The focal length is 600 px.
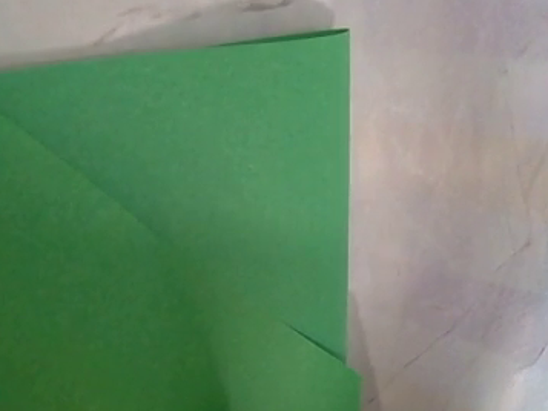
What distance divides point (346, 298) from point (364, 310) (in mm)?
10

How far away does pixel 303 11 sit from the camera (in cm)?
8.8

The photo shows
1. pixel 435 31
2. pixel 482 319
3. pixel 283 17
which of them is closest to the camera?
pixel 283 17

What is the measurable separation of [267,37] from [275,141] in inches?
0.56

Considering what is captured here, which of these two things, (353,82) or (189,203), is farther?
(353,82)

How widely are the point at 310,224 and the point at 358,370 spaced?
0.04 meters

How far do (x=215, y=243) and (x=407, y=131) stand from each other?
0.168ft

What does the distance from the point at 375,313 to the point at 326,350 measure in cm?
1.8

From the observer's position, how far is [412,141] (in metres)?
0.12

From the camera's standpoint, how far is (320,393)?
108 millimetres

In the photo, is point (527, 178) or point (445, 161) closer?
point (445, 161)

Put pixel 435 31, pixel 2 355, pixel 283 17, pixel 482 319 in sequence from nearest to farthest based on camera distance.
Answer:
pixel 2 355
pixel 283 17
pixel 435 31
pixel 482 319

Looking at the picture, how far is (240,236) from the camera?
0.280ft

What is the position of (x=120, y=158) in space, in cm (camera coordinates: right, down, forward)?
(-1.8, -0.5, 6.9)

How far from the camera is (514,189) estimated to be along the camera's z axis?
6.40 inches

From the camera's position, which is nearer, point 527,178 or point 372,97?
point 372,97

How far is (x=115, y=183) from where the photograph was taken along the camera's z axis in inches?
2.70

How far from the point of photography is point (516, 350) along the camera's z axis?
0.19 m

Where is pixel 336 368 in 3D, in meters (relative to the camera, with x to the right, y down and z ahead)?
(0.011, 0.030, 0.111)

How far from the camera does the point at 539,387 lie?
219mm

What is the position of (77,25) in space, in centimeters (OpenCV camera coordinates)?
(-2.1, -1.9, 6.2)

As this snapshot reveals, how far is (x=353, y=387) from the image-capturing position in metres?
0.12

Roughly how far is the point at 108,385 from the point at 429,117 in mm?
81
